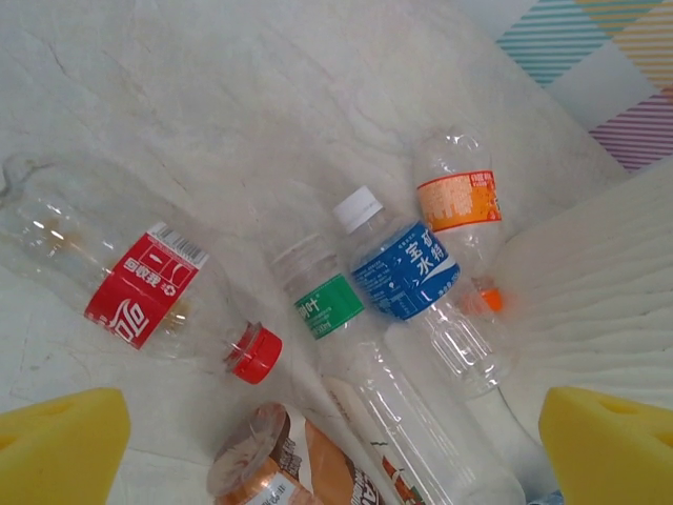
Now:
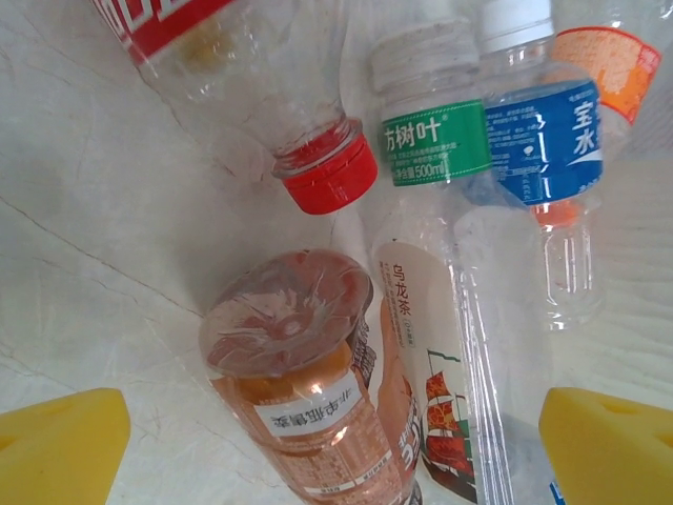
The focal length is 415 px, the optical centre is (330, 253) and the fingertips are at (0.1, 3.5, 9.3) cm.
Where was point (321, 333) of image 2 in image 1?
[261, 456]
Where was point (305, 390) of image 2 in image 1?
[254, 493]
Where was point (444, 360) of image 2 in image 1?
[380, 446]
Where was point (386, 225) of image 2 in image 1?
[320, 366]
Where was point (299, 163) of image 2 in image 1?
[234, 359]
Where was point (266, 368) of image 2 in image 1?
[230, 486]
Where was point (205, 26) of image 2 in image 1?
[158, 326]
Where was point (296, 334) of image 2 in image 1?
[251, 460]
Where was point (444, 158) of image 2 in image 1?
[327, 318]
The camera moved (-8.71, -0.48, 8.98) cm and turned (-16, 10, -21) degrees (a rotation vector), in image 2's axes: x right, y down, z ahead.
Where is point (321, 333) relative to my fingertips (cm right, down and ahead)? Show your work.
In image 1: (261, 456)
Lens distortion: small
With the camera's turn undone = (261, 456) rotated by (16, -10, 21) degrees = (146, 287)
Parallax in x = 146 − 321 = -175 px
Pixels from centre = 146 − 330 = -184 px
Depth = (focal length × move right − pixels from centre × move ahead) ÷ parallax = (415 × (-8.71) − (-184) × 8.98) ÷ (-175) = (-3614.65 − (-1652.32)) ÷ (-175) = -1962.33 ÷ (-175) = 11.2 cm
Right of the camera = (x − centre x) × depth ÷ focal length = (321 − 330) × 11.2 ÷ 415 = -0.2 cm
Down from the camera = (y − centre y) × depth ÷ focal length = (333 − 253) × 11.2 ÷ 415 = 2.2 cm
From the fingertips = (right, down, depth) − fingertips = (-0.2, 2.2, 11.2) − (0.1, 3.5, 9.3) = (-0.3, -1.3, 1.9) cm
Between the fingers? no
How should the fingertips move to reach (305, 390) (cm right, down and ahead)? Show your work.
In image 1: (254, 493)
Lens distortion: small
With the camera's turn undone = (254, 493) rotated by (16, -10, 21) degrees = (130, 316)
Parallax in x = 130 − 305 = -175 px
Pixels from centre = 130 − 330 = -200 px
Depth = (focal length × move right − pixels from centre × move ahead) ÷ parallax = (415 × (-8.71) − (-200) × 8.98) ÷ (-175) = (-3614.65 − (-1796)) ÷ (-175) = -1818.65 ÷ (-175) = 10.4 cm
Right of the camera = (x − centre x) × depth ÷ focal length = (305 − 330) × 10.4 ÷ 415 = -0.6 cm
Down from the camera = (y − centre y) × depth ÷ focal length = (390 − 253) × 10.4 ÷ 415 = 3.4 cm
From the fingertips = (right, down, depth) − fingertips = (-0.6, 3.4, 10.4) − (0.1, 3.5, 9.3) = (-0.7, -0.1, 1.1) cm
Between the fingers? maybe
